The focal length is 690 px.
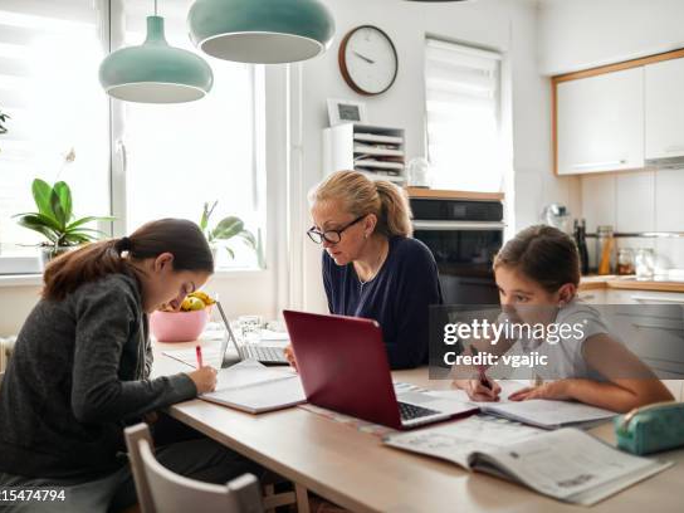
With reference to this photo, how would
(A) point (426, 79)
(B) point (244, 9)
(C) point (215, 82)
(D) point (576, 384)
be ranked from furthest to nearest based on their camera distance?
1. (A) point (426, 79)
2. (C) point (215, 82)
3. (B) point (244, 9)
4. (D) point (576, 384)

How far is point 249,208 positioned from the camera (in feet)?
11.3

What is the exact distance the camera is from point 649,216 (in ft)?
13.6

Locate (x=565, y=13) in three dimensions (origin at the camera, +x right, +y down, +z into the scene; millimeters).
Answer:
(1375, -1499, 4200)

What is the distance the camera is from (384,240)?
7.32 feet

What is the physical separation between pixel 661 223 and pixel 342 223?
2.71 m

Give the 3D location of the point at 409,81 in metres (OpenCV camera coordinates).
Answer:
(0.37, -0.97, 3.79)

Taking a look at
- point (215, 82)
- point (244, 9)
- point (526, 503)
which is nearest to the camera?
point (526, 503)

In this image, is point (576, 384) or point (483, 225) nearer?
point (576, 384)

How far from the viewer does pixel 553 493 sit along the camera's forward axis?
946 mm

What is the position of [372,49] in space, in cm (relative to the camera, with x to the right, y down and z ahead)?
(16, -110, 364)

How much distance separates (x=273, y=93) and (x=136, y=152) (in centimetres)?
72

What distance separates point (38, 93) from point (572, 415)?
250 cm

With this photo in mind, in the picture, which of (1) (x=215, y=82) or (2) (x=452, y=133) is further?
(2) (x=452, y=133)

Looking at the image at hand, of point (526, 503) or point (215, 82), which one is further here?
point (215, 82)

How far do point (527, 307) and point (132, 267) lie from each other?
36.7 inches

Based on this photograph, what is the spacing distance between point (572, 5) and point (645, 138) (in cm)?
96

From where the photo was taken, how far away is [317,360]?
1.45 meters

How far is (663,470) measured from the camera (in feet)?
3.44

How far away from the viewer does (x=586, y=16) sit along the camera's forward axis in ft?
13.4

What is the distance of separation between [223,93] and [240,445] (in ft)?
8.02

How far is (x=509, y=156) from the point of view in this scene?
14.0 feet

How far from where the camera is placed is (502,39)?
4.20m
